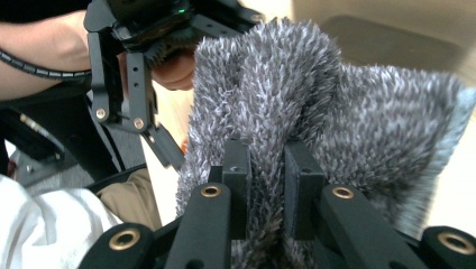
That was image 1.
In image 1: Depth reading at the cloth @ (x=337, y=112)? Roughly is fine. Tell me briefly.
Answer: Roughly 0.09 m.
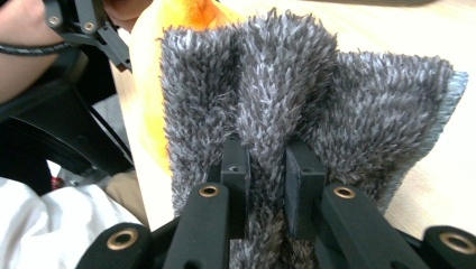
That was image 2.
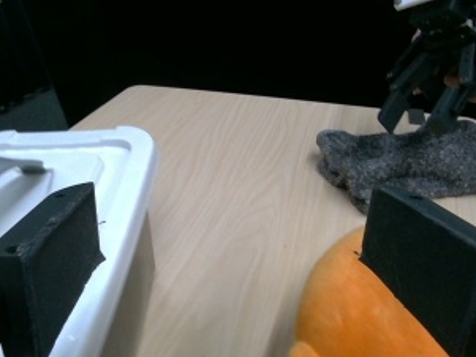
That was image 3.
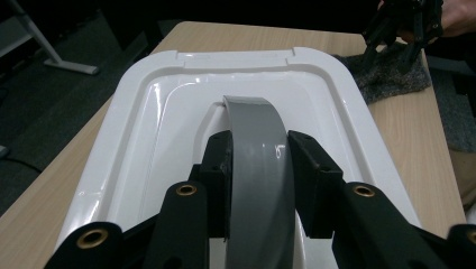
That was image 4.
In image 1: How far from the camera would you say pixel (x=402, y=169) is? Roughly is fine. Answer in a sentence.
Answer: I'd estimate 0.08 m.
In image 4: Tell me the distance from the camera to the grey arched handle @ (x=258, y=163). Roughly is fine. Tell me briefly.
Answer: 0.09 m from the camera.
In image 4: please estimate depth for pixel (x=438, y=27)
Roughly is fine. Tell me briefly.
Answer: About 0.33 m from the camera.
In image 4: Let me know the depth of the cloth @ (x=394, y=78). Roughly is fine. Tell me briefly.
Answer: 0.42 m or so.
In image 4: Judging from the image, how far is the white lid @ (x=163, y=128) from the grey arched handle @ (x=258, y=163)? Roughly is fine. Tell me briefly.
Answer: About 0.10 m.
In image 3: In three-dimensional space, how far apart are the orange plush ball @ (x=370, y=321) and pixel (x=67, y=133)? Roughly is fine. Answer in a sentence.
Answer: It's about 0.25 m.
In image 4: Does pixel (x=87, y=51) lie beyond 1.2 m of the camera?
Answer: yep
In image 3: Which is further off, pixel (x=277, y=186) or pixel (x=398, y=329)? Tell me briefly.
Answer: Pixel (x=277, y=186).
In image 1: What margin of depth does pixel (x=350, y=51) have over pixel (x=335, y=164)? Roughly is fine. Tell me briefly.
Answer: 0.23 m, approximately.
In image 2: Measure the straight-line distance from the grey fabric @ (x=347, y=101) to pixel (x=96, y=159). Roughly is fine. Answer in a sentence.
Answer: They're about 0.54 m apart.
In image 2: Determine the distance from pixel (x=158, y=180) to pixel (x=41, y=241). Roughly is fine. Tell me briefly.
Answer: About 0.15 m apart.
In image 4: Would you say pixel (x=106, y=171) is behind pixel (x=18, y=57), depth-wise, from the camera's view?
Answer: nope
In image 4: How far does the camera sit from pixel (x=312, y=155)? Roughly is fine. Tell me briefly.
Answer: About 0.08 m from the camera.
